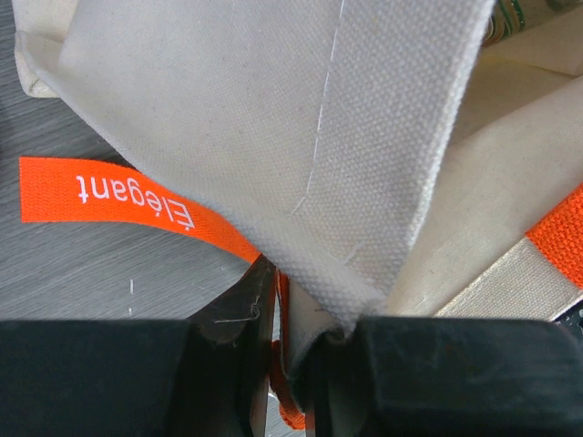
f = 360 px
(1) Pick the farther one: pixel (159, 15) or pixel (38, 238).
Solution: Pixel (38, 238)
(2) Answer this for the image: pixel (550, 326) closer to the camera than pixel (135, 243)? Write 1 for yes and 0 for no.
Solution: 1
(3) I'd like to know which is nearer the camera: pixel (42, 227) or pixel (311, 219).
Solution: Pixel (311, 219)
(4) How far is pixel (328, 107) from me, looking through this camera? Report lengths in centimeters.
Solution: ~9.1 centimetres
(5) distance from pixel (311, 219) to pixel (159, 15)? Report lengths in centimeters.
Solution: ~10.8 centimetres
